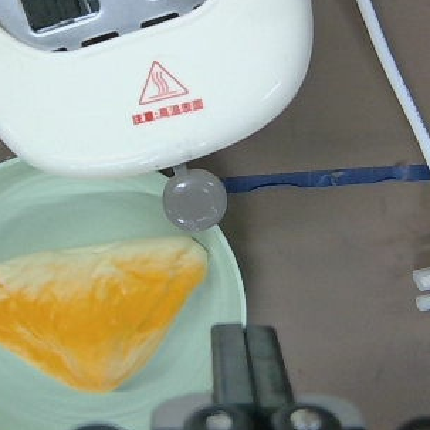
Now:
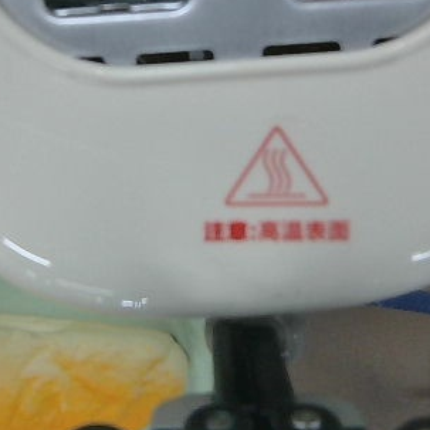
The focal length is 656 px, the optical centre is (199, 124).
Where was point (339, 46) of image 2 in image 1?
[177, 14]
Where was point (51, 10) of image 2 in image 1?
[35, 30]
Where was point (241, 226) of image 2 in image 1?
[150, 113]
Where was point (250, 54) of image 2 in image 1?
[135, 29]
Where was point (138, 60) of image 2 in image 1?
[83, 44]
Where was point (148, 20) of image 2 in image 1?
[82, 24]
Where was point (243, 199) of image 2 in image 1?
[147, 100]
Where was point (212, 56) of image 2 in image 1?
[117, 34]
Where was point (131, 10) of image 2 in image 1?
[74, 21]
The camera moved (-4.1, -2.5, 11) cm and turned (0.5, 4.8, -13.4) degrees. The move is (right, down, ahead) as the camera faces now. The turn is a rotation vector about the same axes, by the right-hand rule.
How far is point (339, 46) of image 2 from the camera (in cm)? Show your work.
Same point in image 1: (177, 14)
Lens distortion: small
With the camera's turn undone = (177, 14) rotated by (-0.5, -4.8, 13.4) degrees = (148, 11)
Disparity in x = 148 - 339 = -191 px
Pixels from centre = 148 - 199 = -51 px
Depth = (focal length * move right - pixels from centre * move ahead) / disparity = (656 * (-4.1) - (-51) * 11) / (-191) = (-2689.6 - (-561)) / (-191) = -2128.6 / (-191) = 11.1 cm
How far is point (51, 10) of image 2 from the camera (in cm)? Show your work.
Same point in image 1: (35, 30)
Lens distortion: small
With the camera's turn undone = (35, 30) rotated by (-0.5, -4.8, 13.4) degrees = (3, -9)
Disparity in x = 3 - 51 = -48 px
Pixels from centre = 3 - 199 = -196 px
Depth = (focal length * move right - pixels from centre * move ahead) / disparity = (656 * (-4.1) - (-196) * 11) / (-48) = (-2689.6 - (-2156)) / (-48) = -533.6 / (-48) = 11.1 cm
